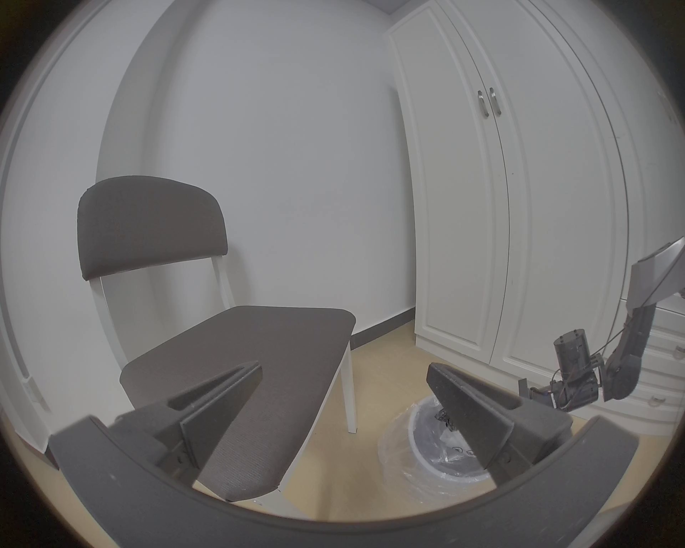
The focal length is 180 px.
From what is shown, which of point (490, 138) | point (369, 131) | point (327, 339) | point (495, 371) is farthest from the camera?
point (369, 131)

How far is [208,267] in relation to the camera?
54.7 cm

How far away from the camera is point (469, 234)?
58.0cm

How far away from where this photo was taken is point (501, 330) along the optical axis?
1.698 feet

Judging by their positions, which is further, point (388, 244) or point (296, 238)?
point (388, 244)

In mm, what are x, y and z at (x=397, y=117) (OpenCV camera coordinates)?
(337, -950, 882)

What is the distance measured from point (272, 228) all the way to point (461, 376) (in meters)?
0.708

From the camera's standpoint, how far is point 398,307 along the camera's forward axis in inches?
43.36

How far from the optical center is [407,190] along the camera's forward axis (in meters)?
0.998

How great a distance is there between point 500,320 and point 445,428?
0.432 m

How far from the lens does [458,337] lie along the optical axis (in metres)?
0.681

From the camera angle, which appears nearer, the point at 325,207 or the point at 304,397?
the point at 304,397

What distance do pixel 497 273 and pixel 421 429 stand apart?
53.8 cm

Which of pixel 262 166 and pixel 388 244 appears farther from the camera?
pixel 388 244

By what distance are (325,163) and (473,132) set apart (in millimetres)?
597

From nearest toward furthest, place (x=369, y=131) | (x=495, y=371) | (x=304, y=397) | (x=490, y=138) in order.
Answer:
1. (x=304, y=397)
2. (x=490, y=138)
3. (x=495, y=371)
4. (x=369, y=131)

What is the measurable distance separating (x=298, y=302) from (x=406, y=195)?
84.3cm

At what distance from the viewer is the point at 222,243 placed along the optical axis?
1.526 feet

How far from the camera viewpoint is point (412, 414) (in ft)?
1.033

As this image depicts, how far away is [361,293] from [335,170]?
0.606m

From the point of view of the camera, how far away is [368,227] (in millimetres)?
886

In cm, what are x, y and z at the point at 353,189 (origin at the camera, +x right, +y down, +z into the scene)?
(5.3, -39.4, 81.2)

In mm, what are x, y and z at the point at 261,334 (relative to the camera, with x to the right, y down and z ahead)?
(-155, 116, 324)
